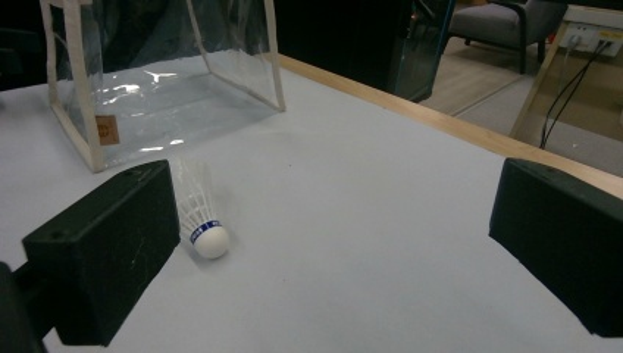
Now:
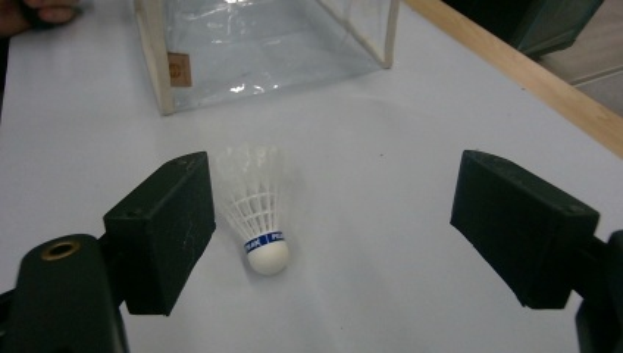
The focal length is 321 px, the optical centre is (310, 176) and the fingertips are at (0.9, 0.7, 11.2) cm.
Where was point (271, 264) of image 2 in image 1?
[214, 246]
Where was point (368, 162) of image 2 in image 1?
[282, 172]
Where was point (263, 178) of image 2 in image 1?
[196, 182]
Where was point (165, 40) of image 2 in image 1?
[92, 107]
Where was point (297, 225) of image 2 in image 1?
[232, 223]
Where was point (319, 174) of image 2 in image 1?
[243, 186]
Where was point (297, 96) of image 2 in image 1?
[213, 140]
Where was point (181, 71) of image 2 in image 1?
[109, 130]
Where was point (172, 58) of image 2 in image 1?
[100, 120]
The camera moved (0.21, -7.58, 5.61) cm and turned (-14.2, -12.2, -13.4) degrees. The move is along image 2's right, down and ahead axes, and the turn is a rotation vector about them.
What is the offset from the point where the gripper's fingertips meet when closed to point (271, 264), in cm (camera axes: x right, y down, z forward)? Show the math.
Match in image 1: (214, 246)
Lens distortion: small
With the camera's turn undone = (214, 246) rotated by (14.2, 12.2, 13.4) degrees = (282, 150)
Shift in y = 150 − 264 = -114 px
Pixels from centre = 150 − 176 = -26 px
Depth = (focal length × move down − pixels from centre × move ahead) ÷ shift = (321 × (-7.58) − (-26) × 5.61) ÷ (-114) = (-2433.18 − (-145.86)) ÷ (-114) = -2287.32 ÷ (-114) = 20.1 cm
Right of the camera = (x − centre x) × depth ÷ focal length = (271 − 310) × 20.1 ÷ 321 = -2.4 cm
Down from the camera = (y − centre y) × depth ÷ focal length = (264 − 176) × 20.1 ÷ 321 = 5.5 cm
From the fingertips = (right, down, depth) − fingertips = (-2.4, 5.5, 20.1) − (0.9, 0.7, 11.2) = (-3.3, 4.8, 8.9) cm
If I closed now, would that point be between the fingertips? no
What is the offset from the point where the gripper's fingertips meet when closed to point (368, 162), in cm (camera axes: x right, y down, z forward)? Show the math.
Match in image 1: (282, 172)
Lens distortion: small
With the camera's turn undone = (282, 172) rotated by (14.2, 12.2, 13.4) degrees = (362, 92)
Shift in y = 92 − 162 = -70 px
Pixels from centre = 92 − 176 = -84 px
Depth = (focal length × move down − pixels from centre × move ahead) ÷ shift = (321 × (-7.58) − (-84) × 5.61) ÷ (-70) = (-2433.18 − (-471.24)) ÷ (-70) = -1961.94 ÷ (-70) = 28.0 cm
Right of the camera = (x − centre x) × depth ÷ focal length = (368 − 310) × 28.0 ÷ 321 = 5.1 cm
Down from the camera = (y − centre y) × depth ÷ focal length = (162 − 176) × 28.0 ÷ 321 = -1.2 cm
From the fingertips = (right, down, depth) − fingertips = (5.1, -1.2, 28.0) − (0.9, 0.7, 11.2) = (4.2, -1.9, 16.8) cm
If I closed now, would that point be between the fingertips? no
